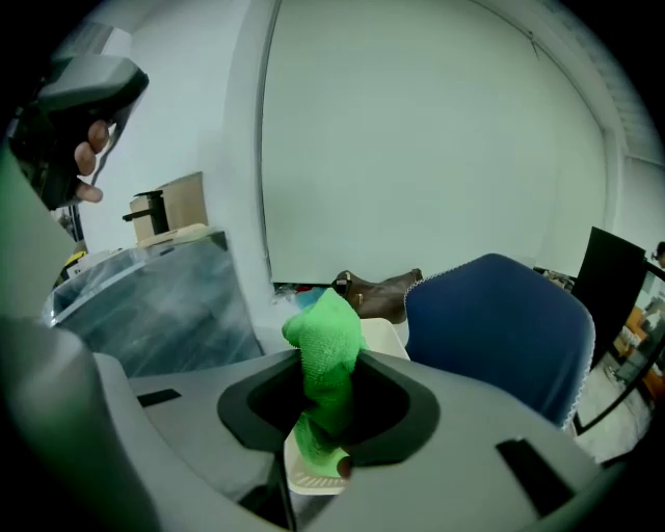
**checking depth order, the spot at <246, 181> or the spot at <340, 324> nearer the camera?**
spot at <340, 324>

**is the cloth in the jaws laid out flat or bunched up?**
It's bunched up and hanging down between the jaws.

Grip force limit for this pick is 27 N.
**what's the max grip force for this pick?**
27 N

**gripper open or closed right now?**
closed on the cloth

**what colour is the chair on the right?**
dark blue

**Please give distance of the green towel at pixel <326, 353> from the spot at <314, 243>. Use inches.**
23.7

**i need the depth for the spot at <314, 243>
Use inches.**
26.0

